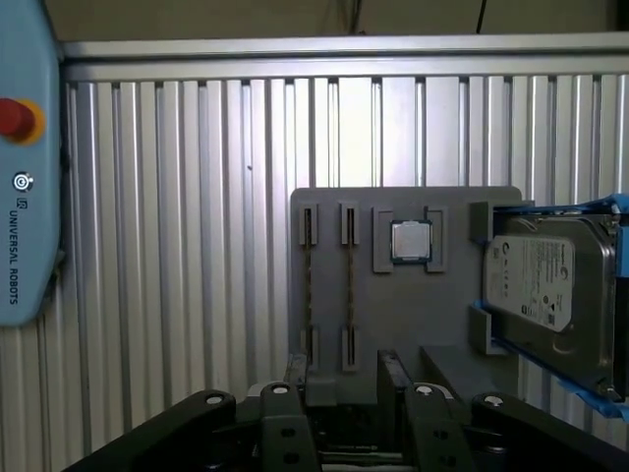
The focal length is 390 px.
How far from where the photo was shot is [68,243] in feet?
1.176

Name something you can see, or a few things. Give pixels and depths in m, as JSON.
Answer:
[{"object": "blue teach pendant", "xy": [25, 167], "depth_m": 0.319}, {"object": "grey holder plate", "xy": [393, 315], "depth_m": 0.350}]

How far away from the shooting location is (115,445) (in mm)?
84

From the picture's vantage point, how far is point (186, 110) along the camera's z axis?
35.2 centimetres

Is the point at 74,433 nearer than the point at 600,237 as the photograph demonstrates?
No

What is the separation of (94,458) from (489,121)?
370 millimetres

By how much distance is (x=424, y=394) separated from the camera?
109 mm

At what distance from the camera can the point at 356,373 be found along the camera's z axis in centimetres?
35.3

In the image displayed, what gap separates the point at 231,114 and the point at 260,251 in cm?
12.7

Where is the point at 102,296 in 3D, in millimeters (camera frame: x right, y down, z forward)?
(-200, 53, 363)

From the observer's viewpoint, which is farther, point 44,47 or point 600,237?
point 44,47

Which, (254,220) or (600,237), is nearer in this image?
(600,237)

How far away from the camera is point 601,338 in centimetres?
20.7

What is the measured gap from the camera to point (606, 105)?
346mm

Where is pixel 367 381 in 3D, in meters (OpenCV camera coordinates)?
(0.047, 0.128, 0.353)

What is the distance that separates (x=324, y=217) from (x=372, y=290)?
78 millimetres

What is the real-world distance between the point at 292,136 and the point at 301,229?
0.087 metres

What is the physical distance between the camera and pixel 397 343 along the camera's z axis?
35.1 centimetres
